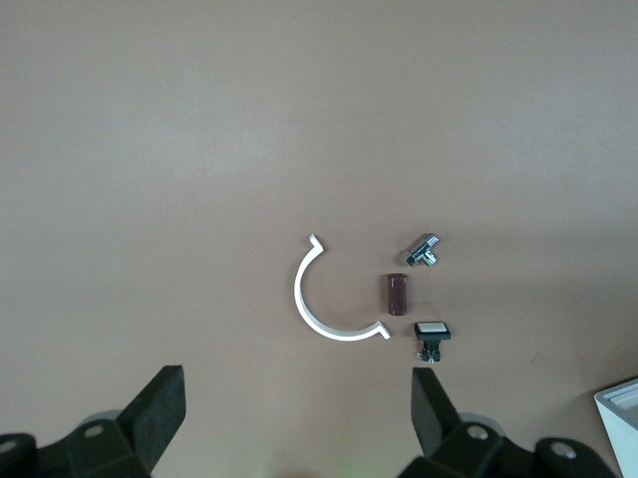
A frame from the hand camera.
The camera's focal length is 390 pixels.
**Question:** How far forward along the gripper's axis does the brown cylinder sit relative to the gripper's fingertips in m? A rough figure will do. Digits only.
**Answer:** 0.42

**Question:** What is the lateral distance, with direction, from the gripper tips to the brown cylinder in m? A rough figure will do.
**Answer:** 0.12 right

